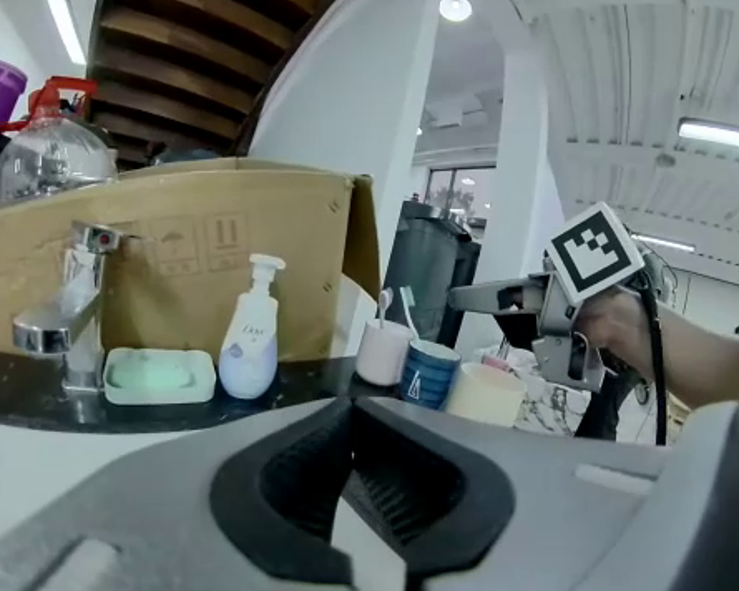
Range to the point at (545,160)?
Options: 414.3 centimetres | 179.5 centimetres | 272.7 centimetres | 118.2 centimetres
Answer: 118.2 centimetres
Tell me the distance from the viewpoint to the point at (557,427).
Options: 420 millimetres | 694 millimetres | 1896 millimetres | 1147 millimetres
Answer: 694 millimetres
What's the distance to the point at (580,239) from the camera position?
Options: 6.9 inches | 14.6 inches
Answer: 6.9 inches
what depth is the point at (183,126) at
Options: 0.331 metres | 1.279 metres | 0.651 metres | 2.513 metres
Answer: 1.279 metres
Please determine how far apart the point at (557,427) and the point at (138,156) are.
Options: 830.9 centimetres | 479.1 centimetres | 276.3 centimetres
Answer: 276.3 centimetres
